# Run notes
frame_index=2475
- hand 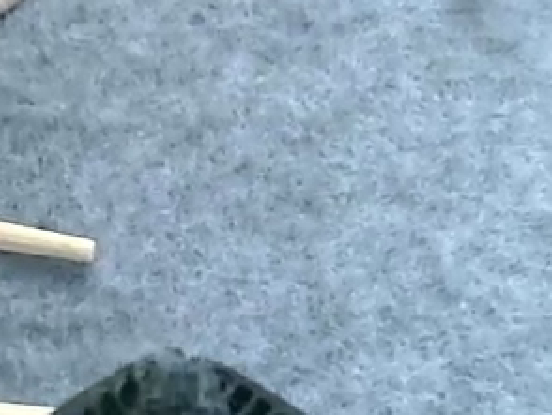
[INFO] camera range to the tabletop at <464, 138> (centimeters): 18.3
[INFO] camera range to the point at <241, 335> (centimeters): 16.4
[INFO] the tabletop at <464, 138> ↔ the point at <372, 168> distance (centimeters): 2.2
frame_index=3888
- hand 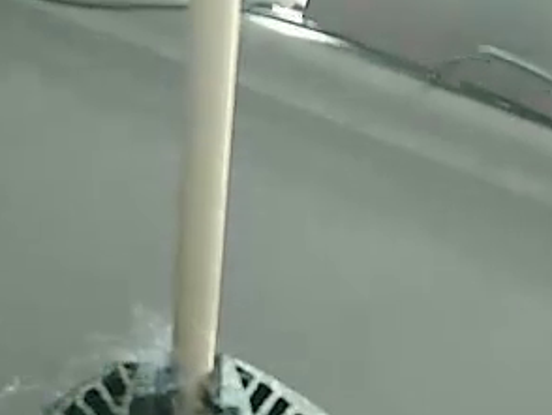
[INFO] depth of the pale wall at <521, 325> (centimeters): 37.6
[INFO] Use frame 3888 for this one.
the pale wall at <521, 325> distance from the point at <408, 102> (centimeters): 11.3
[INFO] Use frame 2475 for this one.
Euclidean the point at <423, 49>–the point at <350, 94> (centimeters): 2.1
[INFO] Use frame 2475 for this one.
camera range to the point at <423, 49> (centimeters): 19.1
